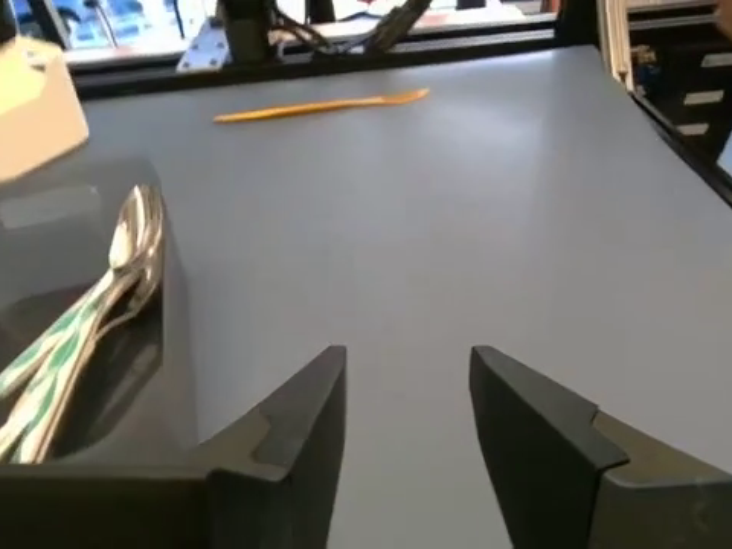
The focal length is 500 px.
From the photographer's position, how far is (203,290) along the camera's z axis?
32.1cm

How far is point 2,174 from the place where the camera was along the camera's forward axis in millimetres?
422

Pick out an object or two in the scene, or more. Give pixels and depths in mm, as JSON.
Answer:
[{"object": "pale green utensil", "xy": [49, 339], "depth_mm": 249}]

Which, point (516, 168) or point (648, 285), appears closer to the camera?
point (648, 285)

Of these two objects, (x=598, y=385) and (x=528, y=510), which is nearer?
(x=528, y=510)

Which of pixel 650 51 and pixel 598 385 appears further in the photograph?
pixel 650 51

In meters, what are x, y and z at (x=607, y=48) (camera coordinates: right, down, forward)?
(0.243, -0.228, 0.497)

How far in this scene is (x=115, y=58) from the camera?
580 mm

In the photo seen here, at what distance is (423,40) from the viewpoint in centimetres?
56.9

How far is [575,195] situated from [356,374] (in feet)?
0.725

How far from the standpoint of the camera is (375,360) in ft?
0.901

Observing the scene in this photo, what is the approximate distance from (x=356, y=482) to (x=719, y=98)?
657 millimetres

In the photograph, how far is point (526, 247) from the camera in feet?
1.087

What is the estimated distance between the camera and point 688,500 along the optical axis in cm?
4.5

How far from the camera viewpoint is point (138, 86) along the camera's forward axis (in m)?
0.544

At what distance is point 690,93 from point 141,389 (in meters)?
0.674

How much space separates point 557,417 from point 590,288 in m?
0.256

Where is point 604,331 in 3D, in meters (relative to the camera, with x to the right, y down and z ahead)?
(0.136, 0.033, 0.280)
